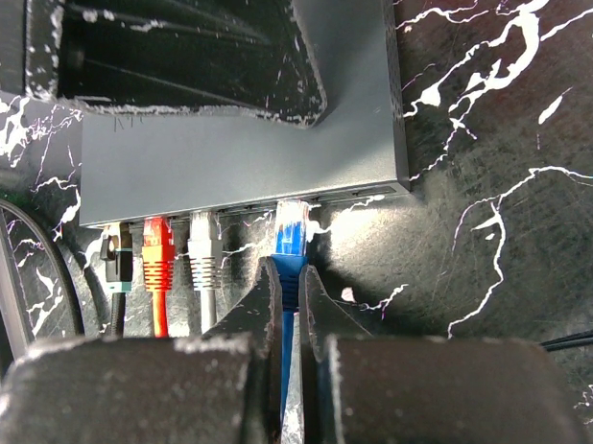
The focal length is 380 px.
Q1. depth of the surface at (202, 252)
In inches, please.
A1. 6.4 in

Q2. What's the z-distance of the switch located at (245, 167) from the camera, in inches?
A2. 5.7 in

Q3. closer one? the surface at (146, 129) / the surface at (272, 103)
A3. the surface at (272, 103)

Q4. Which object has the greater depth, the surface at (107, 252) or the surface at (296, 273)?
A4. the surface at (107, 252)

